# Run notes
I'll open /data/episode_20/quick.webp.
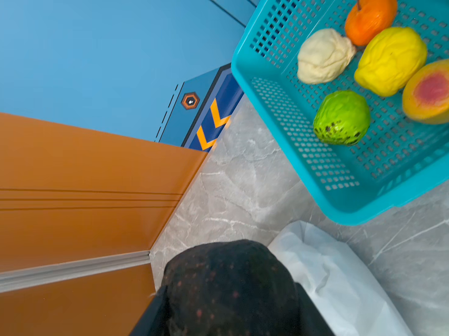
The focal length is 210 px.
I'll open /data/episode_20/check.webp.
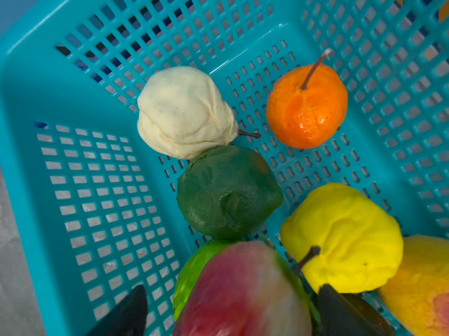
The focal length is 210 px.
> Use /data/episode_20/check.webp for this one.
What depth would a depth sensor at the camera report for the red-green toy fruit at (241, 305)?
3.1 inches or so.
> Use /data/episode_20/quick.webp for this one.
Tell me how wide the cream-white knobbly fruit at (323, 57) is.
Close to 2.9 inches.
